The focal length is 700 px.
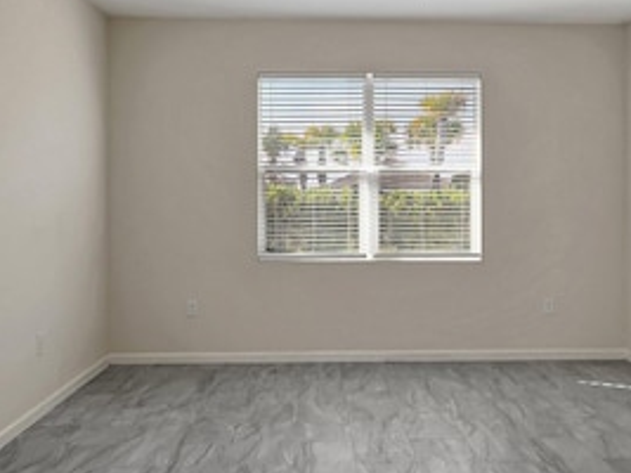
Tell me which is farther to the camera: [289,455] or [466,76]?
[466,76]

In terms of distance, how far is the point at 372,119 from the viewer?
18.0 ft

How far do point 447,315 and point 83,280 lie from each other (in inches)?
106

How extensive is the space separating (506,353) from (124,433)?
303 centimetres

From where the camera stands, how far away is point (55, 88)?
4313 millimetres

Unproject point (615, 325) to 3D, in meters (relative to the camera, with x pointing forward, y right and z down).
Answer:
(5.51, 2.38, 0.70)

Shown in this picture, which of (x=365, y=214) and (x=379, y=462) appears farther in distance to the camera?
(x=365, y=214)

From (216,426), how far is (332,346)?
1754mm

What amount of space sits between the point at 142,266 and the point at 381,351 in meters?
1.95

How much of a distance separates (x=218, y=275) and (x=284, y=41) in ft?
6.14

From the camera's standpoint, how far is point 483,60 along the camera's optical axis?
5.46m

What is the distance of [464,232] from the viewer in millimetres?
5538

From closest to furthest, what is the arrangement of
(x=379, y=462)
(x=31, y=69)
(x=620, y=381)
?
1. (x=379, y=462)
2. (x=31, y=69)
3. (x=620, y=381)

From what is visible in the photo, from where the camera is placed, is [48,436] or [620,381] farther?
[620,381]

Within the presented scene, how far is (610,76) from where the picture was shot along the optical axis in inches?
216

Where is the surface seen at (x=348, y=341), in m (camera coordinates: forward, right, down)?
(5.47, 0.26, 0.81)

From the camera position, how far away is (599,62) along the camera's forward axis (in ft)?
18.0

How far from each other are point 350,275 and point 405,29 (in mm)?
1957

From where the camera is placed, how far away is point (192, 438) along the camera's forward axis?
3.66 m

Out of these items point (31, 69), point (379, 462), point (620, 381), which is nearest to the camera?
point (379, 462)

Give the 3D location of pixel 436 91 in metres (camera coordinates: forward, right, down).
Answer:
(5.51, 0.96, -1.15)

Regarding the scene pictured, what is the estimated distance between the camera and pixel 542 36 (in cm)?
546

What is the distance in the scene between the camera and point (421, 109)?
18.1 feet
